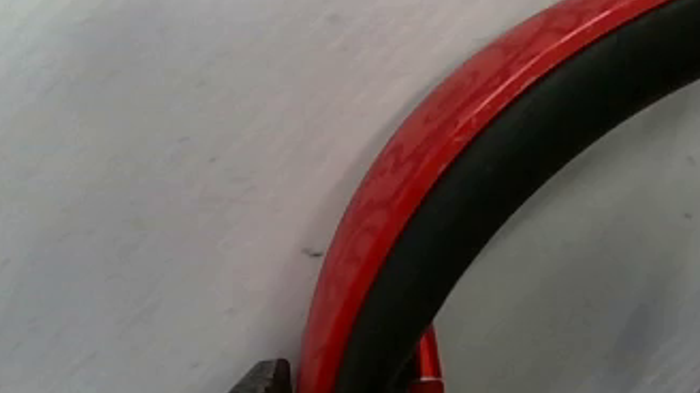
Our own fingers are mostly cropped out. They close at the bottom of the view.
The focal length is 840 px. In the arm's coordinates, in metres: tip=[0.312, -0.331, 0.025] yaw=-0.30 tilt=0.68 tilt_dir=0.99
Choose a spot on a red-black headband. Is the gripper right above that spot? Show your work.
Red-black headband: pixel (581, 26)
Where the gripper would land: (323, 384)
Gap right in the picture ≈ 0.031 m
Gap up in the picture ≈ 0.060 m
Picture right, in the arm's axes = (cos(yaw), sin(yaw)) = (cos(-0.30), sin(-0.30)) = (0.955, -0.296)
Picture up, in the arm's axes = (-sin(yaw), cos(yaw)) = (0.296, 0.955)
Move = gap right · picture right + gap up · picture up = 0.031 · (0.955, -0.296) + 0.060 · (0.296, 0.955) = (0.047, 0.048) m
Goal = tip + move = (0.312, -0.331) + (0.047, 0.048) = (0.359, -0.283) m
Length of the move = √(0.047² + 0.048²) = 0.067 m
Lined up (within 0.02 m)? 0.067 ≥ 0.02, so no
